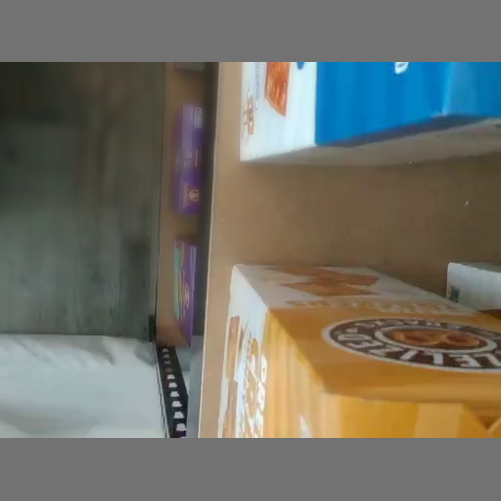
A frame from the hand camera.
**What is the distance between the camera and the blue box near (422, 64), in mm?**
112 mm

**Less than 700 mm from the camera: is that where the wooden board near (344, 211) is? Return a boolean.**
true

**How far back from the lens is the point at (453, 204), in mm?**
335 mm

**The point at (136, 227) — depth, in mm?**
1022 mm

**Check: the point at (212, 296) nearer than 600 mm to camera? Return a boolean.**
true

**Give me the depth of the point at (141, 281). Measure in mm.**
1032 mm

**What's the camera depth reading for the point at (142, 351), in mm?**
979 mm

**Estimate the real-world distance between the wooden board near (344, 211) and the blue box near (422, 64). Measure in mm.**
210 mm

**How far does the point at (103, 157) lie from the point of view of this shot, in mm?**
1000 mm

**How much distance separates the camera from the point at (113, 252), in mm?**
1018 mm

